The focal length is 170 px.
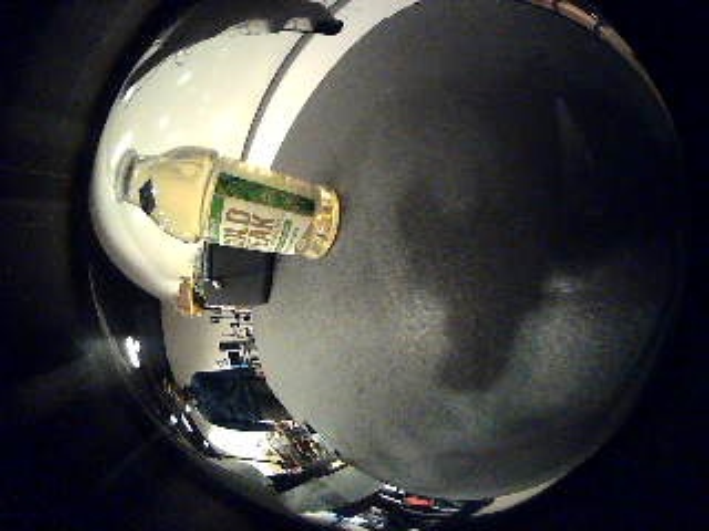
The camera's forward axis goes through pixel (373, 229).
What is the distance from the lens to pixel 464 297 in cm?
7.4

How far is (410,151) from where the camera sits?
0.369 ft

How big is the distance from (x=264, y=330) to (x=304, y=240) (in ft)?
1.329

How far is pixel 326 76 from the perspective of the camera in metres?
0.392

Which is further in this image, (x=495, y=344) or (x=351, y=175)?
(x=351, y=175)

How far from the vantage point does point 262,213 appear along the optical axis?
96 millimetres

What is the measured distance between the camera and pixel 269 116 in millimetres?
465

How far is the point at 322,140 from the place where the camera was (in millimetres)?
233

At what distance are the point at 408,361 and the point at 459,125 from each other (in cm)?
14.8

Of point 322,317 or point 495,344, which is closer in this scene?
point 495,344

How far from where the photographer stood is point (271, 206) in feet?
0.327

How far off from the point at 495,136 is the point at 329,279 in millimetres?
168

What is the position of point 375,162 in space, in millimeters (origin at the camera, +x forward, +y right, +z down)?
(135, -10, -53)

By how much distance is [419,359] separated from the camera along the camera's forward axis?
0.263ft

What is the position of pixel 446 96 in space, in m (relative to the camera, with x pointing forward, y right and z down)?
(0.100, 0.043, -0.095)

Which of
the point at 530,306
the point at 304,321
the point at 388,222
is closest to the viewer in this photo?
the point at 530,306

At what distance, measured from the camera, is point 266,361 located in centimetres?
30.4

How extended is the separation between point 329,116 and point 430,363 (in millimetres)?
335

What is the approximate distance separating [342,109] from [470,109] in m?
0.199

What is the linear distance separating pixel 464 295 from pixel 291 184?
0.134m

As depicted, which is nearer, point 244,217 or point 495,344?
point 495,344

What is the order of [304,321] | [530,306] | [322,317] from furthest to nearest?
[304,321] → [322,317] → [530,306]

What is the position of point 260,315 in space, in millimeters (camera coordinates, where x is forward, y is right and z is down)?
(365, -355, 250)
